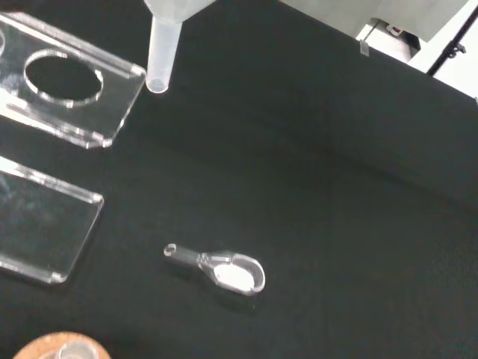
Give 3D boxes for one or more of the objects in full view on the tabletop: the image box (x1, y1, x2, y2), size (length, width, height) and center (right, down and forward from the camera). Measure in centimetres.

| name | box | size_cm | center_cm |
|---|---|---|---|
| clear plastic scoop | [164, 244, 265, 295] | [10.4, 2.8, 2.5] | [-2.3, 8.8, 45.2] |

